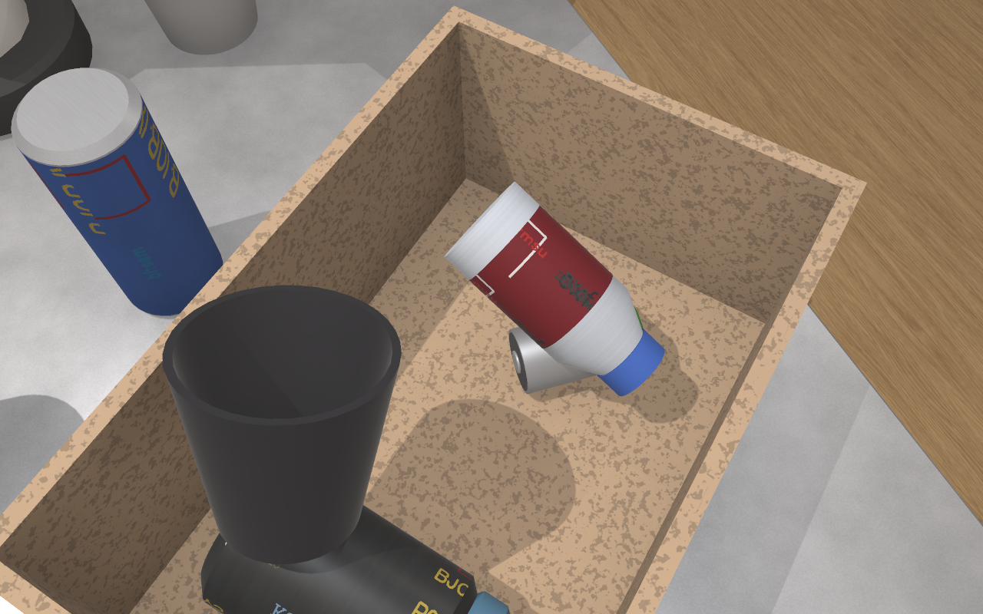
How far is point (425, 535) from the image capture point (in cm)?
40.5

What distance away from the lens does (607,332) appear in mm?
377

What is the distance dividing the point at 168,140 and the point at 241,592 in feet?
0.993

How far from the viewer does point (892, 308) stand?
1.290 meters

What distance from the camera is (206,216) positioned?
1.631 ft

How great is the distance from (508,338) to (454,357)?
0.030m

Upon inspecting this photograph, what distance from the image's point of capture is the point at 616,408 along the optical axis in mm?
436

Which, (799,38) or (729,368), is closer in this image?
(729,368)

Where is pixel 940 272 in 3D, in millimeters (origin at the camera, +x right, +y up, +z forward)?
(676, 53, 1320)

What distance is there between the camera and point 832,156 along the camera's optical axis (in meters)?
1.428

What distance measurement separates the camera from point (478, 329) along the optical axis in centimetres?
45.8

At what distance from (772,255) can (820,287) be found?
0.964m

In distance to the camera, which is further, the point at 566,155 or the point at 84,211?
the point at 566,155

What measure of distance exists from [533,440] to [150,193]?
0.210 m

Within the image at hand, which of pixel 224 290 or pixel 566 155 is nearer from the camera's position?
pixel 224 290

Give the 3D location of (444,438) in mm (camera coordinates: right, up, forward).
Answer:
(-23, -64, 428)

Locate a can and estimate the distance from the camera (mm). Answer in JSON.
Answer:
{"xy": [117, 185], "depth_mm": 370}

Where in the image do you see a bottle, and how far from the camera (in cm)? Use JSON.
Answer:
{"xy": [556, 291], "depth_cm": 37.2}

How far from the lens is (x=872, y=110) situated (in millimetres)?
1477
